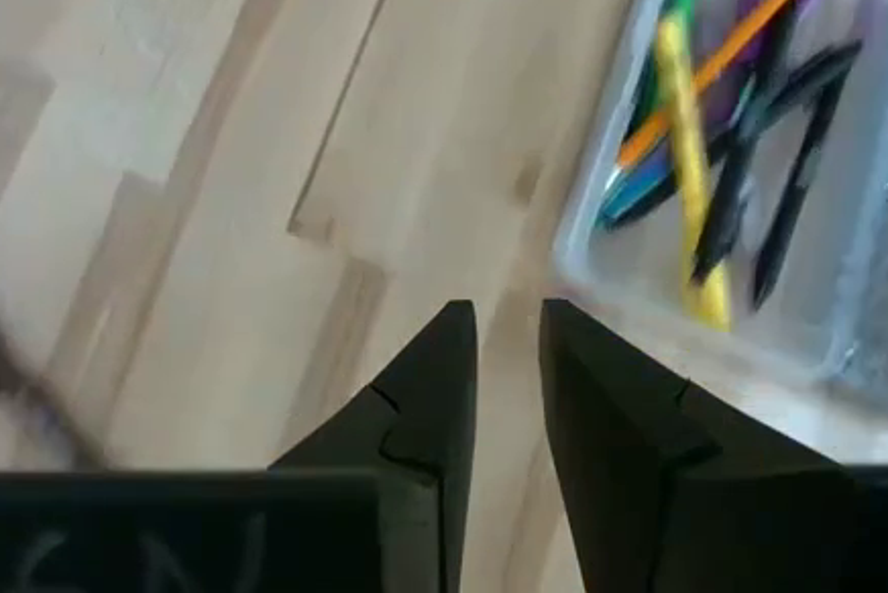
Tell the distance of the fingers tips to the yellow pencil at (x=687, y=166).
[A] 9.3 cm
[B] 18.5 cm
B

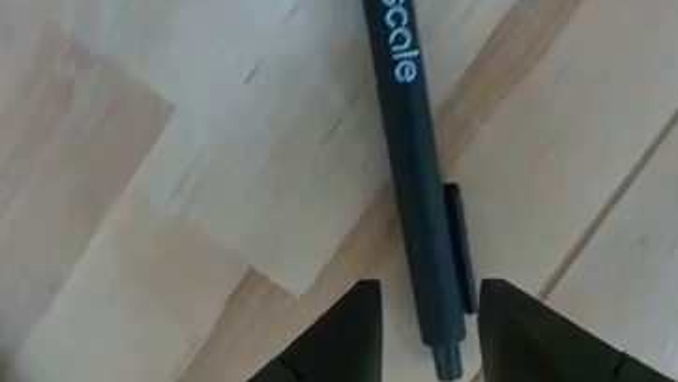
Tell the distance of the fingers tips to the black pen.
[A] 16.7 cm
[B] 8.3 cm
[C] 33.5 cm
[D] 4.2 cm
D

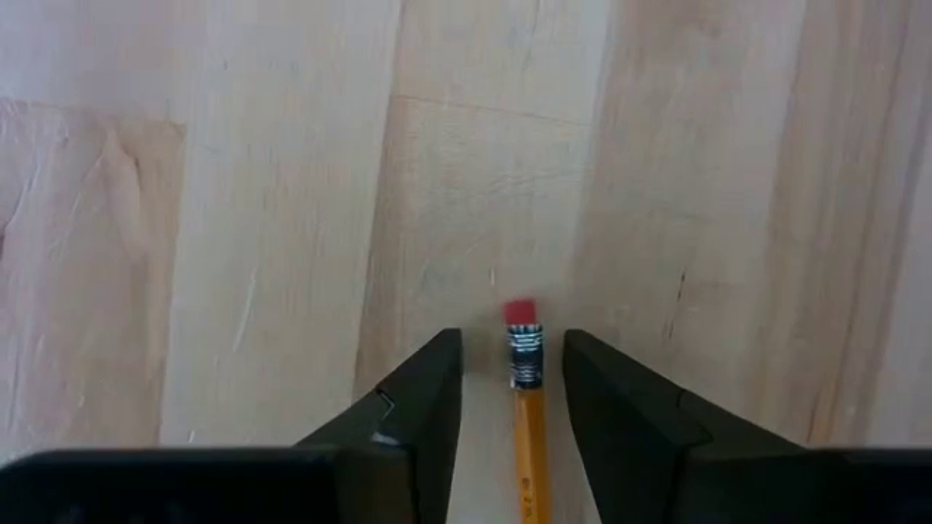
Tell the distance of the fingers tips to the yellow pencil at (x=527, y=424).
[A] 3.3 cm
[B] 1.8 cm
B

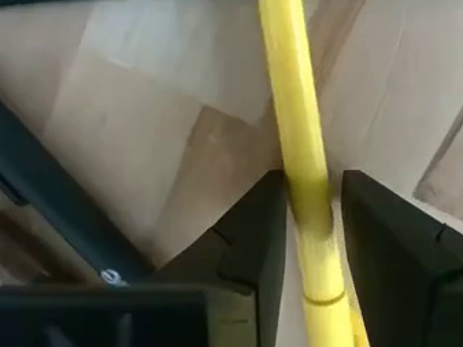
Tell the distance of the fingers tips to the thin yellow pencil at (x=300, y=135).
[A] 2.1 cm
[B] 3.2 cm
A

